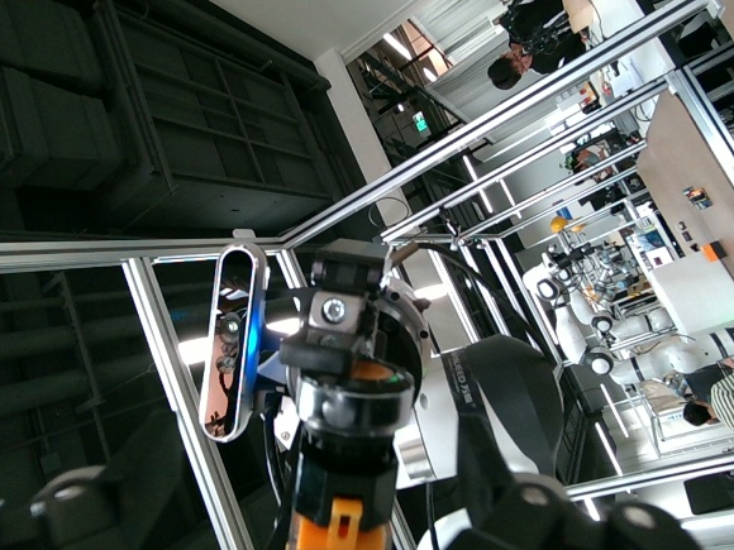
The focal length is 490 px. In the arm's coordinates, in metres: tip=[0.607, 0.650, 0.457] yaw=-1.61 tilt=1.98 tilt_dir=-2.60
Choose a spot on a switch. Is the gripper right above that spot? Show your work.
Switch: at (352, 449)
Where the gripper would land: (401, 398)
Gap right in the image ~ -0.007 m
Gap up in the image ~ 0.014 m, ignoring height (the point only appears below the landing spot because of the viewpoint)
Image right, in the arm's axes = (cos(yaw), sin(yaw)) = (cos(-1.61), sin(-1.61)) = (-0.039, -0.999)
Image up, in the arm's axes = (-sin(yaw), cos(yaw)) = (0.999, -0.039)
Move = gap right * image right + gap up * image up = -0.007 * (-0.039, -0.999) + 0.014 * (0.999, -0.039) = (0.014, 0.006) m
Goal = tip + move = (0.607, 0.650) + (0.014, 0.006) = (0.621, 0.656) m
Length of the move = sqrt(0.014**2 + 0.006**2) = 0.015 m
Lined up (within 0.02 m)? 0.015 < 0.02, so yes
